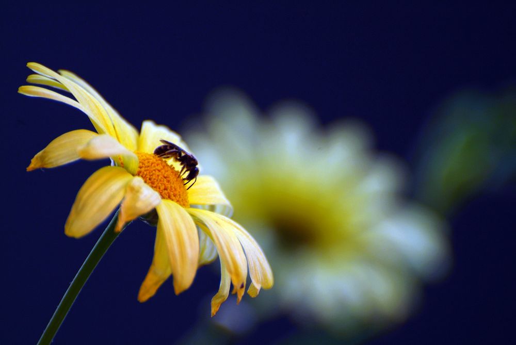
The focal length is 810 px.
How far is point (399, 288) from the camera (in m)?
0.200
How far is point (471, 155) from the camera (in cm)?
17.4
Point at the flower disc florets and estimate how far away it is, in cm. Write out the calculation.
Position in the image: (162, 178)
Edges: (135, 152), (189, 204)
Size in pixels = √((189 − 135)² + (204 − 152)²) = 75 px
Physical size ≈ 1.2 cm
Depth = focal length × physical size ÷ size in pixels = 810 × 1.2 ÷ 75 = 13.0 cm
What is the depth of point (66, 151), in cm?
11.4
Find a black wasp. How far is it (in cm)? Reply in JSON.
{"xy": [180, 158], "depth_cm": 13.9}
